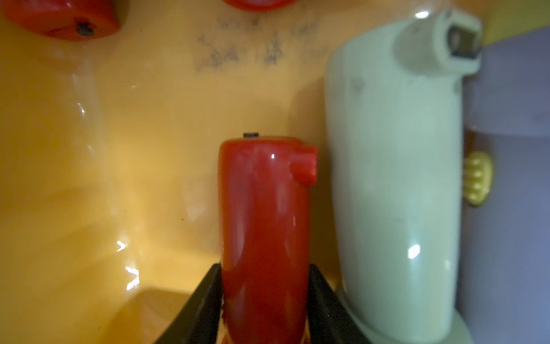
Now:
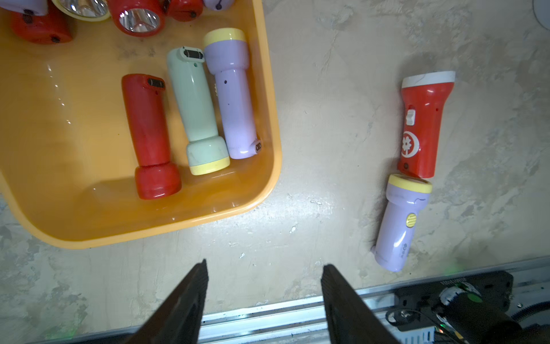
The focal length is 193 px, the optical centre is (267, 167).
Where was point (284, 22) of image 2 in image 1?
out of view
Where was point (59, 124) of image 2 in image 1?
[93, 192]
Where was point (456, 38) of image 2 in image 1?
out of view
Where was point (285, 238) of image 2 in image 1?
out of view
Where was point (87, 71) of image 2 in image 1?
[140, 95]
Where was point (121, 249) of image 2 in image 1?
out of view
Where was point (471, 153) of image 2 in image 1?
out of view
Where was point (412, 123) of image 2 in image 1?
out of view
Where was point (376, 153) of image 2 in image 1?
out of view
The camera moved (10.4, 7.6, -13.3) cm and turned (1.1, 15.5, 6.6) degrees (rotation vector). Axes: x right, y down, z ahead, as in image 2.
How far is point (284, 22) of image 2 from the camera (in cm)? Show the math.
In image 1: out of view, so can't triangulate
Depth ≈ 22.6 cm
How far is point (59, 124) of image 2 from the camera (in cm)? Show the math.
In image 1: (93, 192)
Lens distortion: small
Corrected for the turn = (93, 192) rotated by (-1.1, -15.5, -6.6) degrees = (-31, 237)
Parallax in y = 237 - 124 = 113 px
Pixels from centre = 237 - 167 = 70 px
Depth = (focal length · move down - pixels from centre · move ahead) / parallax = (193 · 7.6 - 70 · (-13.3)) / 113 = (1466.8 - (-931)) / 113 = 2397.8 / 113 = 21.2 cm
